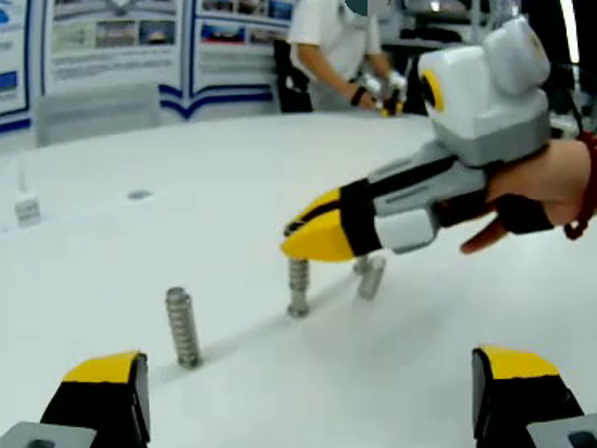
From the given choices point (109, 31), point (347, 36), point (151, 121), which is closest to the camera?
point (151, 121)

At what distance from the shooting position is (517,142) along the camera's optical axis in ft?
0.50

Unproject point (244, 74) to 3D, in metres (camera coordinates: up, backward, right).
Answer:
(1.136, -2.408, -0.418)

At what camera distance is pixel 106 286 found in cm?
26.6

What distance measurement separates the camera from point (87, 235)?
13.61 inches

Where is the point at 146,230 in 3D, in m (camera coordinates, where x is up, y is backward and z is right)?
(-0.010, -0.370, -0.176)

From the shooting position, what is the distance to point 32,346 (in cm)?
18.5

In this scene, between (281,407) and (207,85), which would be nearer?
(281,407)

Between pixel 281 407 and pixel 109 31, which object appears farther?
pixel 109 31

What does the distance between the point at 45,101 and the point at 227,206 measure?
841 mm

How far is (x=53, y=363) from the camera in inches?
6.99

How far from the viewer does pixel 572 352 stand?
0.19m

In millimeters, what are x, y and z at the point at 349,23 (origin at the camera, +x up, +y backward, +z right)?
(922, -1365, 233)

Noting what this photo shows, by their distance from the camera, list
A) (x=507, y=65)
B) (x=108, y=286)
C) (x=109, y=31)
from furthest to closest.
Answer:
(x=109, y=31) → (x=108, y=286) → (x=507, y=65)

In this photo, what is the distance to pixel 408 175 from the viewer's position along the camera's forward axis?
22.1 cm

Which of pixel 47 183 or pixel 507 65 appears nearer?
pixel 507 65

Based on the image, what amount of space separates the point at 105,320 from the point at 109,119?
3.008 ft

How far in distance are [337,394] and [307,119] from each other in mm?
1186

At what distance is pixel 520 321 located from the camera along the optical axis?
238mm

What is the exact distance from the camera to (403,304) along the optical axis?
0.27m

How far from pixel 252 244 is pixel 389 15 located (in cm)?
273.9

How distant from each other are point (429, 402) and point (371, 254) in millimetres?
187

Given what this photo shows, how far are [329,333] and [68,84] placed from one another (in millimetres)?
2127
